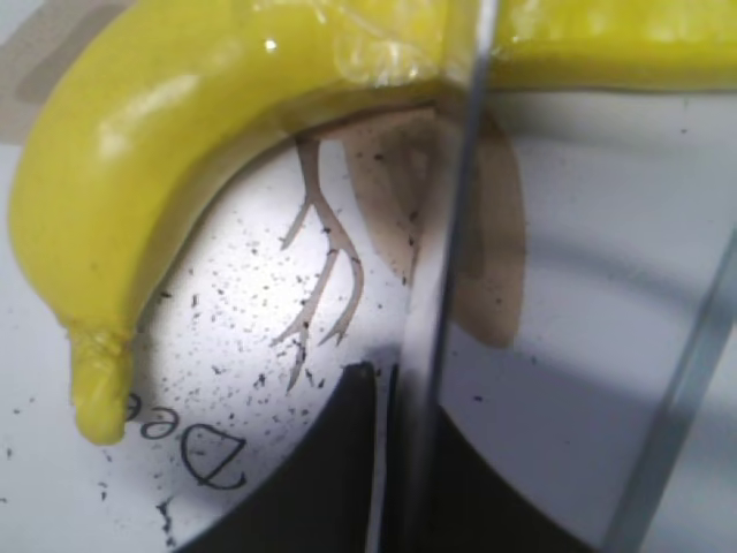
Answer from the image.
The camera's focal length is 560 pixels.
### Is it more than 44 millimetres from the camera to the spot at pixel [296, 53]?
Yes

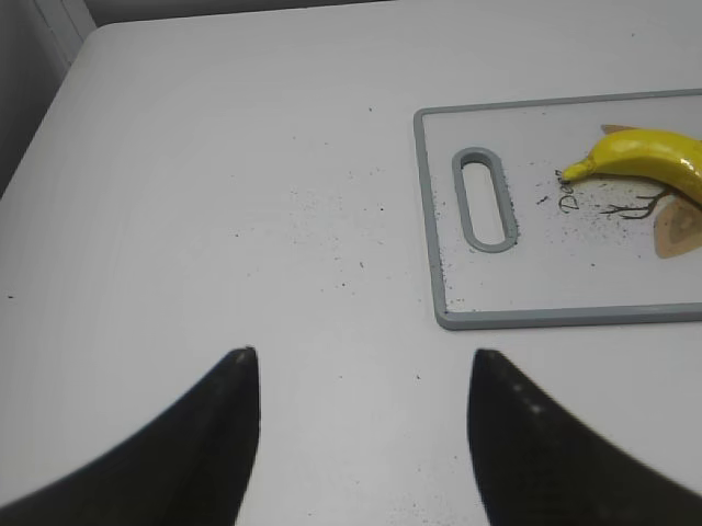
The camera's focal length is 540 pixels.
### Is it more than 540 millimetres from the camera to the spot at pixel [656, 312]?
No

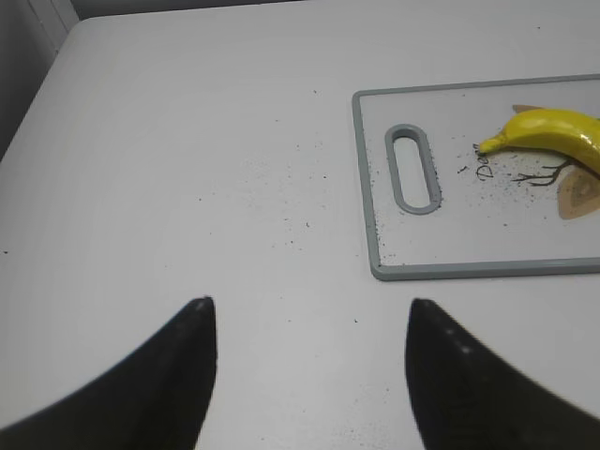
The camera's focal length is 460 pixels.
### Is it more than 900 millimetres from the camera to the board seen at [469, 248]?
No

